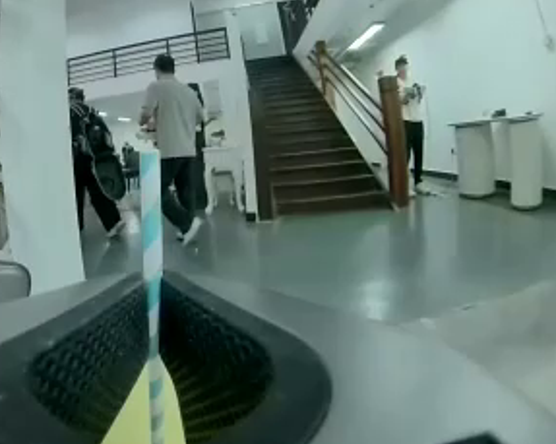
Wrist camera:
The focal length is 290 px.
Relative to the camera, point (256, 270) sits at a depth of 2.0 metres.
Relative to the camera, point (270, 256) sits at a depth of 2.2 metres.
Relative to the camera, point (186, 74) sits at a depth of 5.8 metres.
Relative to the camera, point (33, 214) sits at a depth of 0.9 metres.
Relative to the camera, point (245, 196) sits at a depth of 3.4 metres.
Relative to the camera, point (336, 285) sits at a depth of 1.8 metres.
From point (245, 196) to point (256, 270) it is 1.5 metres.
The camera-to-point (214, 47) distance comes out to 6.1 metres.
